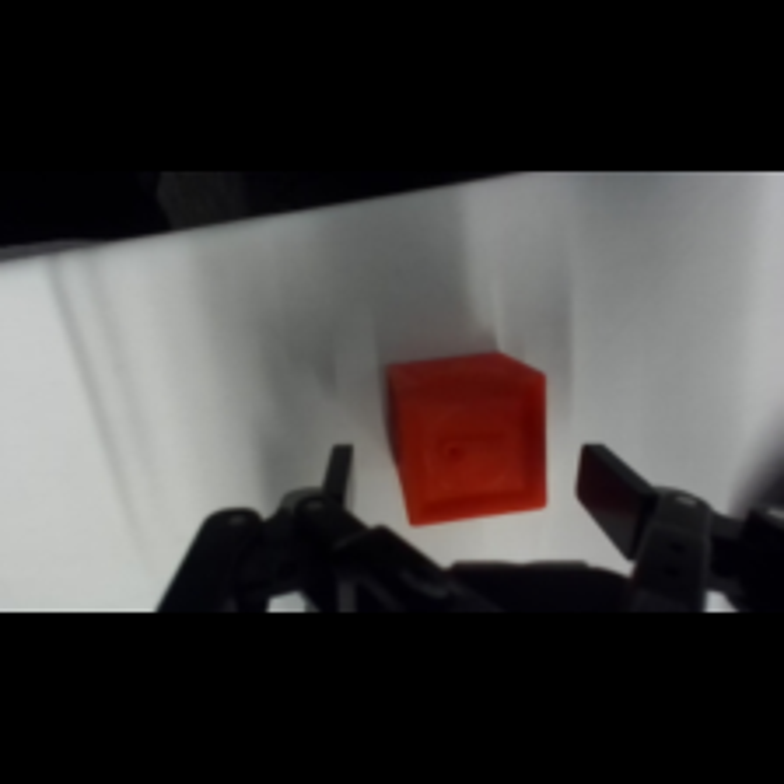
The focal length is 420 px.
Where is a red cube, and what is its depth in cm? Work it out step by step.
Location: (467, 439)
Edges: (393, 445), (543, 428)
Span in pixels = sqrt((543 - 393)**2 + (445 - 428)**2) = 151 px
Physical span ~ 5.7 cm
Distance from the camera = focal length * physical span / span in pixels = 420 * 5.7 / 151 = 15.9 cm
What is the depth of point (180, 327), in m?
0.190
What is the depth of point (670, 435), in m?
0.214
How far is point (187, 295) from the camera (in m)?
0.187
